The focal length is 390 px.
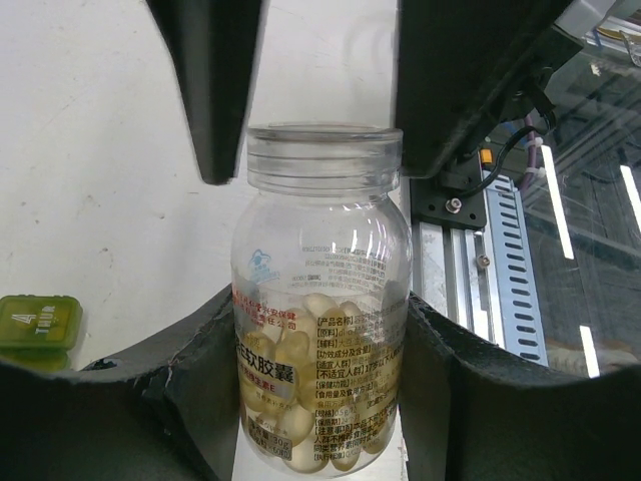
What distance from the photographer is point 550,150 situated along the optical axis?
42.3 centimetres

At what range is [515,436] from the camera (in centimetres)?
5.5

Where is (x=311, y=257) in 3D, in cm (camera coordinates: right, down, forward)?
(-0.2, 0.3, 9.1)

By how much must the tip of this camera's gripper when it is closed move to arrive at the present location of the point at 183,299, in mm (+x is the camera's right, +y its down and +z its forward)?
(-91, 18, 111)

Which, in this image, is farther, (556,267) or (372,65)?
(372,65)

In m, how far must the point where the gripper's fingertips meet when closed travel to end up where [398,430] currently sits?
0.16

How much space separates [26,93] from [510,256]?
0.42m

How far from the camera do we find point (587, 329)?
0.34 meters

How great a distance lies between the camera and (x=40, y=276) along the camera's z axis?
24.5 cm

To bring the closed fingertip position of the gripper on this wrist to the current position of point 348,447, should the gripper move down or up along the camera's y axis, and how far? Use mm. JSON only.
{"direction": "down", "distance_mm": 37}

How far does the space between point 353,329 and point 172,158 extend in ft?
0.84

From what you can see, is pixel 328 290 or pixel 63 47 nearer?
pixel 328 290

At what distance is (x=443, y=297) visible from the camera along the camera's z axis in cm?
31.4

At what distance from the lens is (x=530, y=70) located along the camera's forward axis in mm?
262

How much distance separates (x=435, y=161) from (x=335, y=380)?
65mm

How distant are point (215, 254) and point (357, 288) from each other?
0.670 ft

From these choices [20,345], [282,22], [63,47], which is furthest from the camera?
[282,22]

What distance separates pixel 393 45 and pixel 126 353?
0.44 meters

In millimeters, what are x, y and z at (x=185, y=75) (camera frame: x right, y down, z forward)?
(-25, -32, 73)

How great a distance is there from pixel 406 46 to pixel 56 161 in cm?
27.8

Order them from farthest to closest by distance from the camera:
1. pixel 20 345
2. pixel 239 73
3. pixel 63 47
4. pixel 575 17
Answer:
pixel 63 47 → pixel 575 17 → pixel 20 345 → pixel 239 73

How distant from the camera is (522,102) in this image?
0.28m

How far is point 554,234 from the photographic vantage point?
1.224 ft

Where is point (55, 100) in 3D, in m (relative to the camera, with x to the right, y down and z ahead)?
(-0.205, -0.111, 0.300)

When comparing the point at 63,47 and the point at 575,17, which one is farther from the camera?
the point at 63,47

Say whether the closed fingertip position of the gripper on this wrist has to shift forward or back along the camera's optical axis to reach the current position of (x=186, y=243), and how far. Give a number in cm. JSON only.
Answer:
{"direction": "forward", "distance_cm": 12.8}

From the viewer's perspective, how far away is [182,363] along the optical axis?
0.08 meters
